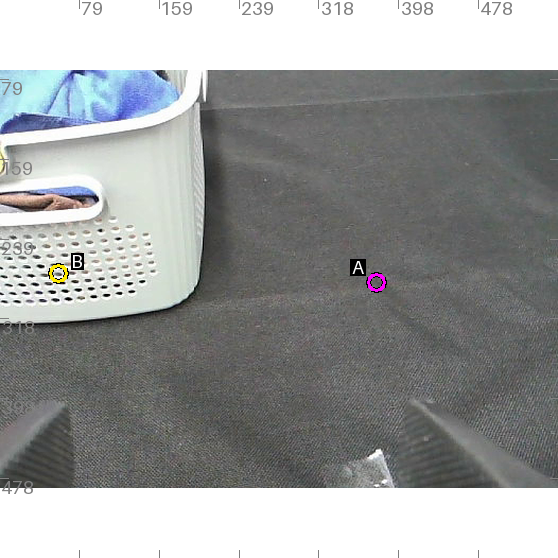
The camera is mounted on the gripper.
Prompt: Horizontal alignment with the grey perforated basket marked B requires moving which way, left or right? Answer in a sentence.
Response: I'm going with left.

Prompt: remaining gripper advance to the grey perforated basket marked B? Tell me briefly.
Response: Approx. 29.2 cm.

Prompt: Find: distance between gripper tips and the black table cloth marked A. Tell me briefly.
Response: roughly 39.3 cm

